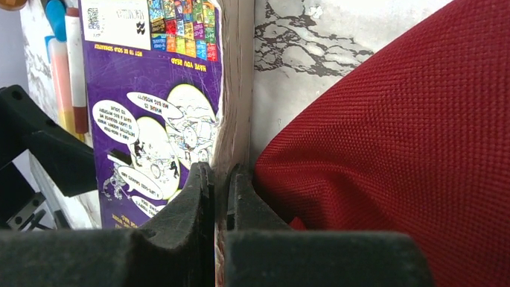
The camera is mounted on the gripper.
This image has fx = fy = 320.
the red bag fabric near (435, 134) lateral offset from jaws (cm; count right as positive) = 6.0
